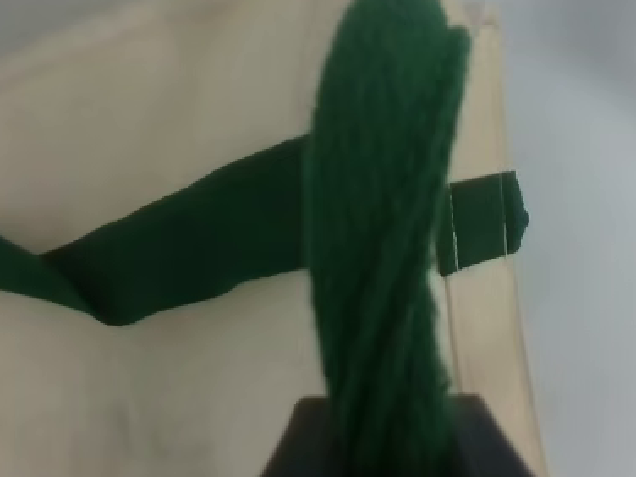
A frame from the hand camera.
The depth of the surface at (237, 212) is 41 centimetres.
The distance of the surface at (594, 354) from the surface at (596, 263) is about 4 centimetres.
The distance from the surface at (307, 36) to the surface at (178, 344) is 14 centimetres.
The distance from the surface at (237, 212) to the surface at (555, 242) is 15 centimetres.
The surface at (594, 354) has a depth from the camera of 46 centimetres.
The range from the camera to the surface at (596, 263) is 47 centimetres.
